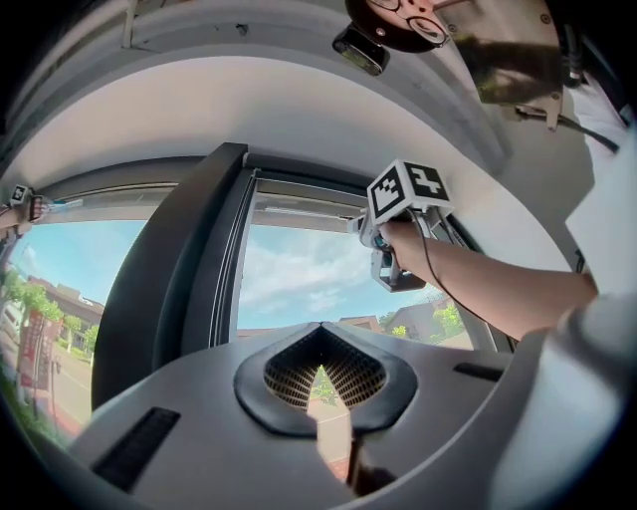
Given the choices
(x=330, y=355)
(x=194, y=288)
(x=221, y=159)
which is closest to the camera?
(x=330, y=355)

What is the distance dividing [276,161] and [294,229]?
22.2 centimetres

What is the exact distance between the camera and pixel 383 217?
0.564 feet

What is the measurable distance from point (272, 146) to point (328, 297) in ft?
1.606

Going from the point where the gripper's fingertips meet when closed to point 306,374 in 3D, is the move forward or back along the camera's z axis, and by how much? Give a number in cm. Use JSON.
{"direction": "back", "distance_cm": 2.6}

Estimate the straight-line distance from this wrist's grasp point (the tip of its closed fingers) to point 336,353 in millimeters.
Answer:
30

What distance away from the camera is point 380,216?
0.579ft

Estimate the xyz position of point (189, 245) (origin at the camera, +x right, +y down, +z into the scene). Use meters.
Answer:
(-0.142, -0.004, 0.134)

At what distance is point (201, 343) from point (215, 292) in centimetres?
5.4

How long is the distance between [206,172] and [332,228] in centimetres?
42.6

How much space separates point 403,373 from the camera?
0.150 ft

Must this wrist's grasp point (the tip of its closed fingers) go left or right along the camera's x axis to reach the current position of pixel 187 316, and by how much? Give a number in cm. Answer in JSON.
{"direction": "left", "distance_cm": 13.2}

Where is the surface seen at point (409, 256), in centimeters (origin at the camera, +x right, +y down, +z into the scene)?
(11.3, 0.9, 17.1)

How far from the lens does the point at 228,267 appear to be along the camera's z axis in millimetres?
173

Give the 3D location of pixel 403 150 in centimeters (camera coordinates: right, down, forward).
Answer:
(29.0, -33.9, 42.4)

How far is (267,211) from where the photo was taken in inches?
17.85

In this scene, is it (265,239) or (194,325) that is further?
(265,239)

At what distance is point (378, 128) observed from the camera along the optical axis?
363 millimetres

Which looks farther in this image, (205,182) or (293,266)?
(293,266)

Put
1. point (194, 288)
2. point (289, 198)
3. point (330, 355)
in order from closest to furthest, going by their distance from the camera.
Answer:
point (330, 355) < point (194, 288) < point (289, 198)

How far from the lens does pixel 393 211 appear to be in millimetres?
158

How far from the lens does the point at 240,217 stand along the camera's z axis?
238 millimetres

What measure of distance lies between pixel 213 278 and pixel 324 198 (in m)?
0.413

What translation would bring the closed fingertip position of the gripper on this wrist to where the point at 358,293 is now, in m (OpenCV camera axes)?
(0.127, 0.098, 0.381)

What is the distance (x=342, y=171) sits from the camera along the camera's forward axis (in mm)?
434

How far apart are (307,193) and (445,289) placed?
419 mm
